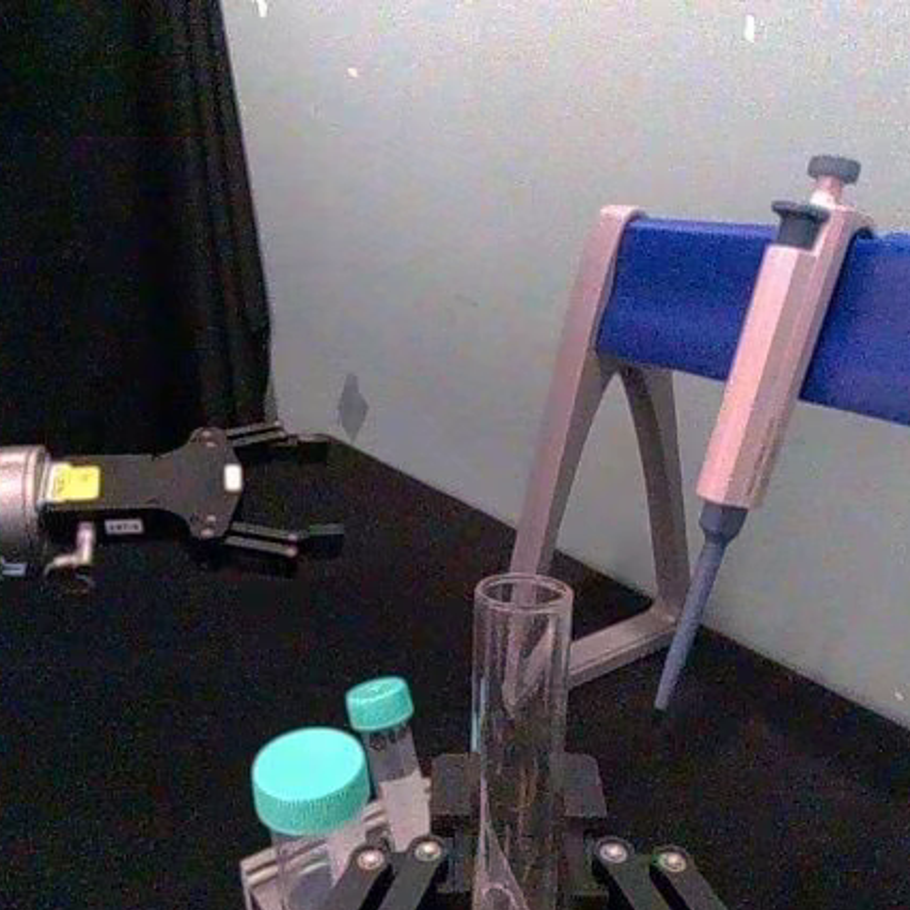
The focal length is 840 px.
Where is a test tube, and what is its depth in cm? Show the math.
Position in the image: (520, 652)
Opposite edges: (480, 760), (559, 763)
Size in pixels = √((559 − 480)² + (763 − 760)²) = 79 px
Actual size ≈ 1.3 cm
Distance from the camera = focal length × actual size / size in pixels = 840 × 1.3 / 79 = 13.8 cm
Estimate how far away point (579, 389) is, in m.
0.44
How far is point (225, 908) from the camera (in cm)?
35.9
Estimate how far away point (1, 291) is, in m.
0.91
